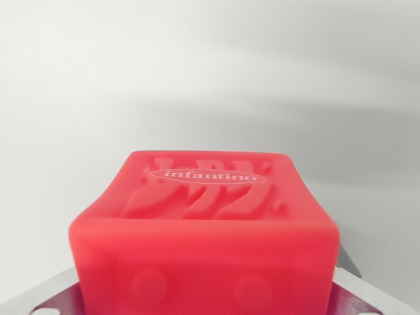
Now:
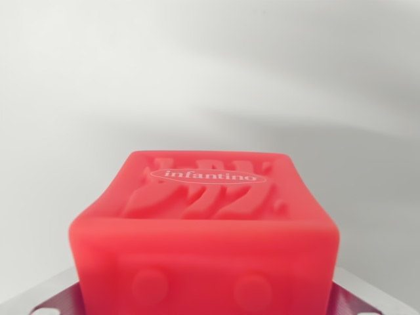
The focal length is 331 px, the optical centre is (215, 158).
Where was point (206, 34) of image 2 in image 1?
[177, 12]
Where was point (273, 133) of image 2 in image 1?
[242, 89]
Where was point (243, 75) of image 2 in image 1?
[211, 42]
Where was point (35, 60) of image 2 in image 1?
[44, 49]
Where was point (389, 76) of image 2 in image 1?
[330, 31]
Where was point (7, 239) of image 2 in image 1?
[35, 201]
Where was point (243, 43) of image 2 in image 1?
[208, 16]
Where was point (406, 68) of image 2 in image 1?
[343, 22]
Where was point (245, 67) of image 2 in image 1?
[212, 36]
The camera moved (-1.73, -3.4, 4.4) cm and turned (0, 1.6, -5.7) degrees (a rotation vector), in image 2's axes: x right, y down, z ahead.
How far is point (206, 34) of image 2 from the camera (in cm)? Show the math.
In image 1: (177, 12)
Lens distortion: small
Without the rotation = (177, 12) rotated by (0, -1.6, 5.7) degrees = (182, 8)
Shift in y = 8 - 34 = -26 px
Pixels from centre = 8 - 158 = -150 px
Depth = (focal length · move down - pixels from centre · move ahead) / shift = (331 · (-3.4) - (-150) · 4.4) / (-26) = (-1125.4 - (-660)) / (-26) = -465.4 / (-26) = 17.9 cm
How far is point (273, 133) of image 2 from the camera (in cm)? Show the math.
In image 1: (242, 89)
Lens distortion: small
Without the rotation = (242, 89) rotated by (0, -1.6, 5.7) degrees = (239, 92)
Shift in y = 92 - 133 = -41 px
Pixels from centre = 92 - 158 = -66 px
Depth = (focal length · move down - pixels from centre · move ahead) / shift = (331 · (-3.4) - (-66) · 4.4) / (-41) = (-1125.4 - (-290.4)) / (-41) = -835 / (-41) = 20.4 cm
